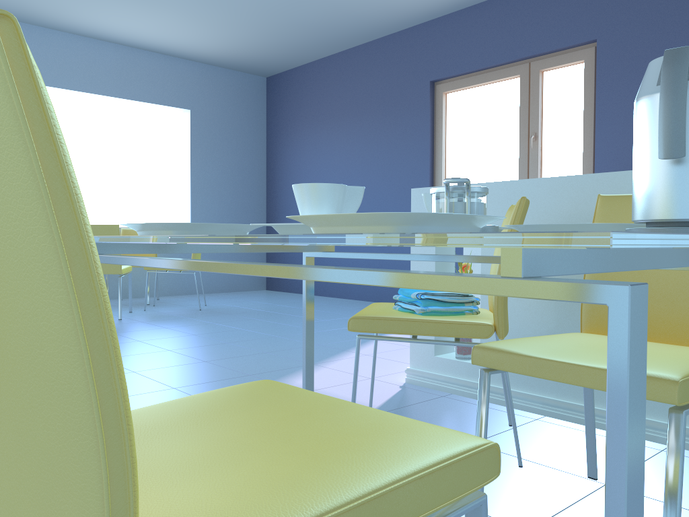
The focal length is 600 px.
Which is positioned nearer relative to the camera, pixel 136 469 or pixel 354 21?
pixel 136 469

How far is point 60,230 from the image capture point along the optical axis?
33 cm

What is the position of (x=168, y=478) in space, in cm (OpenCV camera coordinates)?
(-16, 19, 53)

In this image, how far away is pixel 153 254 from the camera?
5.77m

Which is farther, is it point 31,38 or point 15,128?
point 31,38

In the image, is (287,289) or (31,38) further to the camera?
(287,289)

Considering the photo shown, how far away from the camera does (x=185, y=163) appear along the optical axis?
6.47 meters

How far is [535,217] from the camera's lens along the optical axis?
2.03 meters

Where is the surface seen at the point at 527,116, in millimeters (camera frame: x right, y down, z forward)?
(1389, -1082, 4537)

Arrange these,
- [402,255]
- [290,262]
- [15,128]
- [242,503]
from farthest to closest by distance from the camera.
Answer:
[290,262] → [402,255] → [242,503] → [15,128]

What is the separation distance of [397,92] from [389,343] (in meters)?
2.88

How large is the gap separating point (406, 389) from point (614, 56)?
2.94m

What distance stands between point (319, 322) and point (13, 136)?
4.02 meters

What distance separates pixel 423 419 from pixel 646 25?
10.6 ft

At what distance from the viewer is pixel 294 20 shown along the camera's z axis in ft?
17.0

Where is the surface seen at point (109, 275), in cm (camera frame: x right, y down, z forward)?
(-230, 17, 583)

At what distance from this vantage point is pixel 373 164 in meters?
5.72

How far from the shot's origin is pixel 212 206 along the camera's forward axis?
6.58 m

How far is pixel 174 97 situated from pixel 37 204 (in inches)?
250

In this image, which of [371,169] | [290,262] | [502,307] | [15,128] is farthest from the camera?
[290,262]

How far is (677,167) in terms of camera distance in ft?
2.32

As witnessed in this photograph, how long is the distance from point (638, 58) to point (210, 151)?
4.30m

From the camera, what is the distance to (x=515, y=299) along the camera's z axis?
6.87 feet
